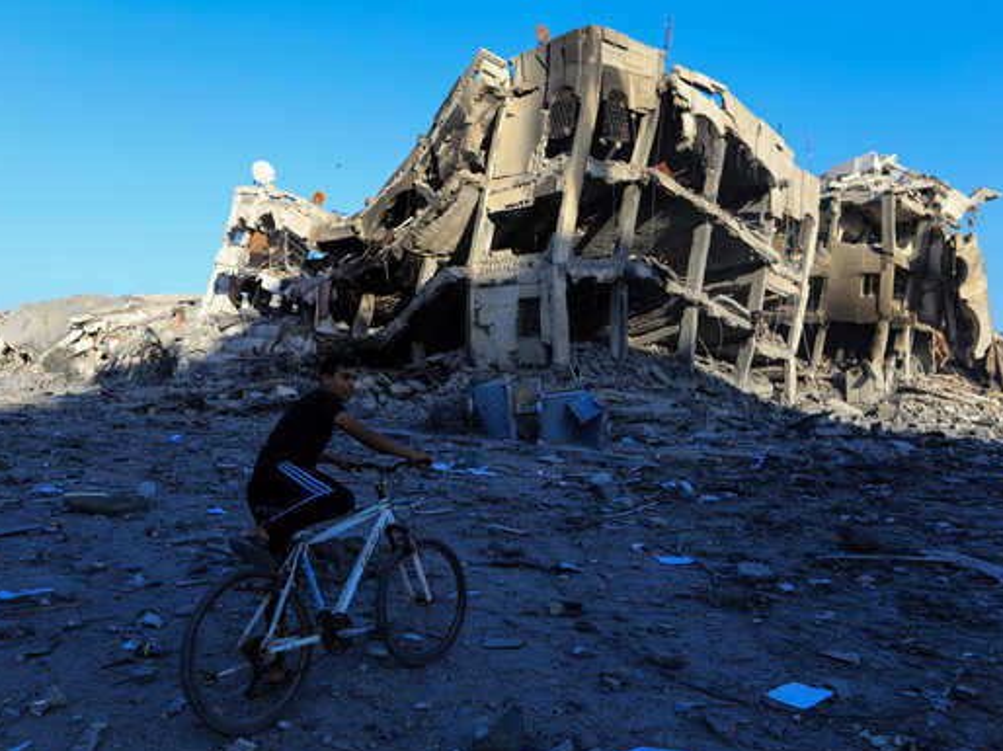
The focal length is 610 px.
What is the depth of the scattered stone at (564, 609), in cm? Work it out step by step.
Endpoints: (548, 607), (584, 609)
Actual size ≈ 24.1 cm
Apparent size = √((584 − 548)² + (609 − 607)²) = 36 px
Distance = focal length × actual size ÷ apparent size = 610 × 24.1 ÷ 36 = 408.4 cm
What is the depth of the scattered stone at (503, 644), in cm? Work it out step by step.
Endpoints: (481, 643), (524, 644)
Actual size ≈ 24.4 cm
Apparent size = √((524 − 481)² + (644 − 643)²) = 43 px
Distance = focal length × actual size ÷ apparent size = 610 × 24.4 ÷ 43 = 346.1 cm
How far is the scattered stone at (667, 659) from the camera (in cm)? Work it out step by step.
Endpoints: (646, 656), (688, 664)
Actual size ≈ 23.3 cm
Apparent size = √((688 − 646)² + (664 − 656)²) = 43 px
Distance = focal length × actual size ÷ apparent size = 610 × 23.3 ÷ 43 = 330.5 cm
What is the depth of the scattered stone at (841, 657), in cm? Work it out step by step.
Endpoints: (820, 655), (862, 660)
Actual size ≈ 22.9 cm
Apparent size = √((862 − 820)² + (660 − 655)²) = 42 px
Distance = focal length × actual size ÷ apparent size = 610 × 22.9 ÷ 42 = 332.6 cm
